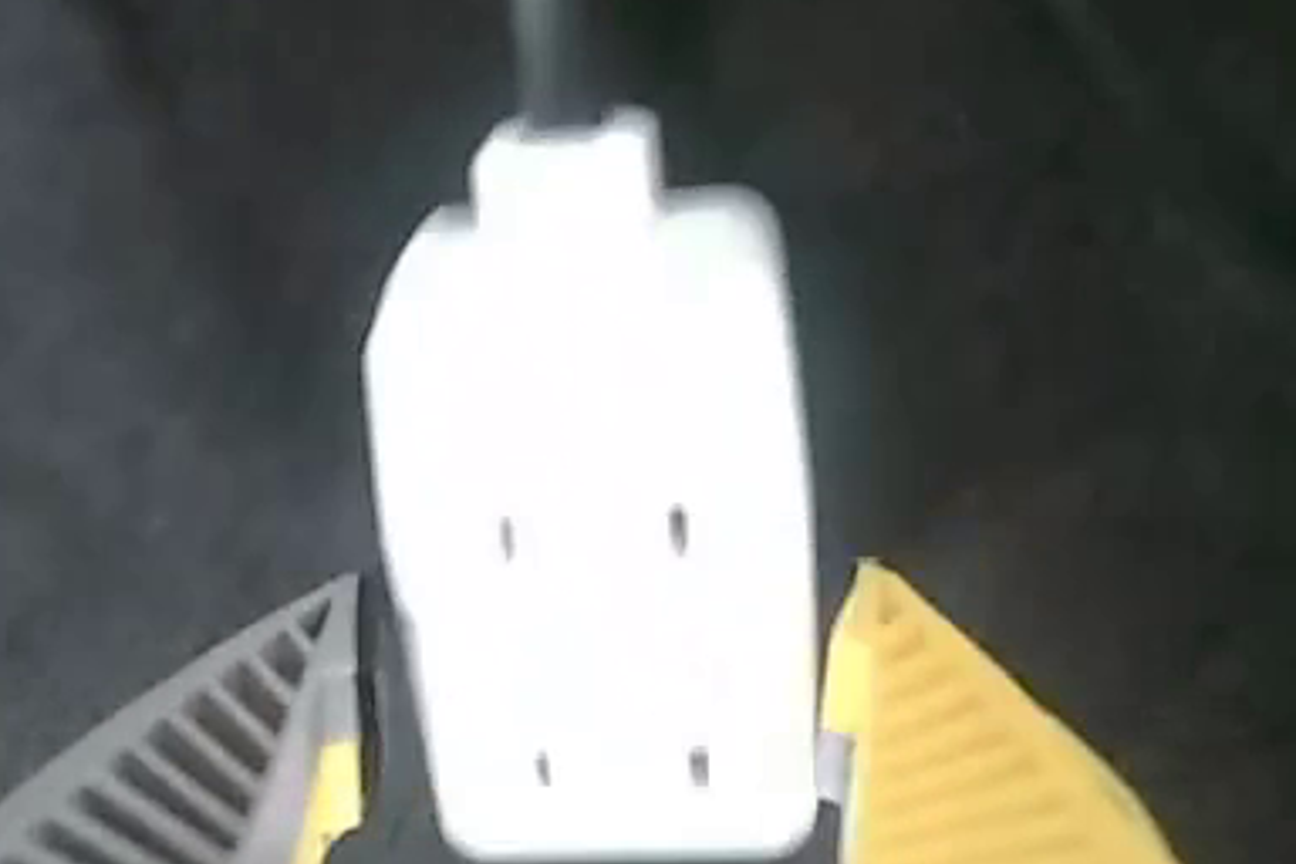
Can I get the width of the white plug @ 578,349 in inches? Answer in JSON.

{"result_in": 1}

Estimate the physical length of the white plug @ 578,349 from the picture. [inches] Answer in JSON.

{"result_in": 2}

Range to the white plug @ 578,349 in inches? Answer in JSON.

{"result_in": 4}

